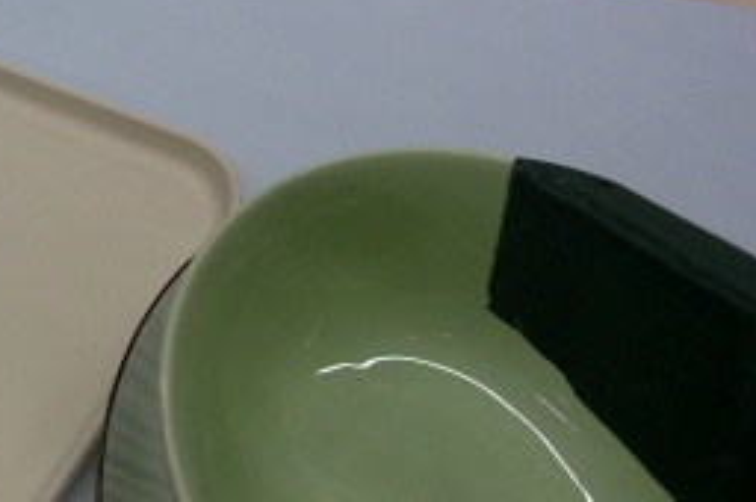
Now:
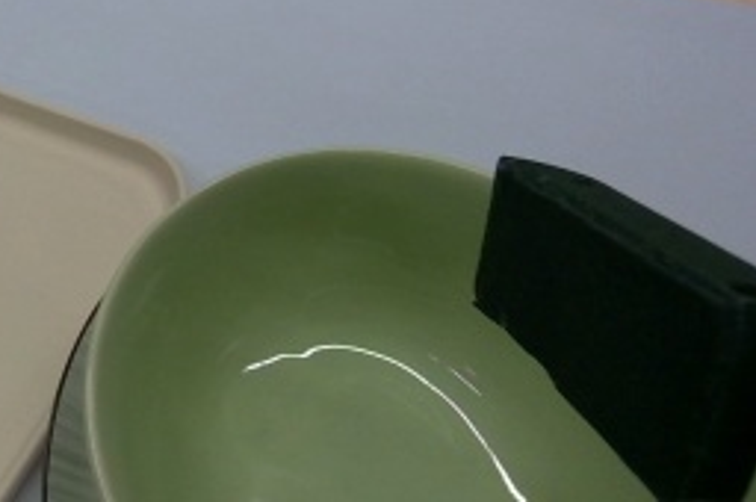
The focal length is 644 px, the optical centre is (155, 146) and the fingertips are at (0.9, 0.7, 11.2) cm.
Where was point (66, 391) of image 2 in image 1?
[120, 394]
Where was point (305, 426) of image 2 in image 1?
[369, 442]
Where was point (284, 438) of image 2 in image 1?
[347, 454]
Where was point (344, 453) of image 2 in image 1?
[412, 472]
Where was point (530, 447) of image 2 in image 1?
[607, 473]
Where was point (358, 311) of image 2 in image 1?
[427, 321]
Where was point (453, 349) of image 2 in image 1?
[531, 367]
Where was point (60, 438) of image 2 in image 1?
[115, 443]
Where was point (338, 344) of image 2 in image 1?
[401, 355]
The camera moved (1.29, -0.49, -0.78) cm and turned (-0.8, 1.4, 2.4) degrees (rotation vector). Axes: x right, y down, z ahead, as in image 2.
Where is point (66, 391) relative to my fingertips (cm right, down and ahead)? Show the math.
Match in image 1: (120, 394)
Lens distortion: small
With the camera's turn undone = (120, 394) rotated by (0.8, -1.4, -2.4) degrees = (115, 386)
Disparity in x = 115 − 66 = 49 px
Pixels from centre = 115 − 155 = -40 px
Depth = (focal length × move right − pixels from centre × move ahead) ÷ disparity = (644 × 1.29 − (-40) × (-0.78)) ÷ 49 = (830.76 − 31.2) ÷ 49 = 799.56 ÷ 49 = 16.3 cm
Right of the camera = (x − centre x) × depth ÷ focal length = (66 − 155) × 16.3 ÷ 644 = -2.3 cm
Down from the camera = (y − centre y) × depth ÷ focal length = (391 − 146) × 16.3 ÷ 644 = 6.2 cm
Offset = (right, down, depth) − fingertips = (-2.3, 6.2, 16.3) − (0.9, 0.7, 11.2) = (-3.2, 5.5, 5.1) cm
If I closed now, would that point be between the fingertips? no
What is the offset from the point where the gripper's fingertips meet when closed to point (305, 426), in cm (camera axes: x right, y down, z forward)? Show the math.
Match in image 1: (369, 442)
Lens distortion: small
With the camera's turn undone = (369, 442) rotated by (0.8, -1.4, -2.4) degrees = (362, 420)
Disparity in x = 362 − 305 = 57 px
Pixels from centre = 362 − 155 = 207 px
Depth = (focal length × move right − pixels from centre × move ahead) ÷ disparity = (644 × 1.29 − 207 × (-0.78)) ÷ 57 = (830.76 − (-161.46)) ÷ 57 = 992.22 ÷ 57 = 17.4 cm
Right of the camera = (x − centre x) × depth ÷ focal length = (305 − 155) × 17.4 ÷ 644 = 4.1 cm
Down from the camera = (y − centre y) × depth ÷ focal length = (426 − 146) × 17.4 ÷ 644 = 7.6 cm
Offset = (right, down, depth) − fingertips = (4.1, 7.6, 17.4) − (0.9, 0.7, 11.2) = (3.2, 6.9, 6.2) cm
If I closed now, would that point be between the fingertips? no
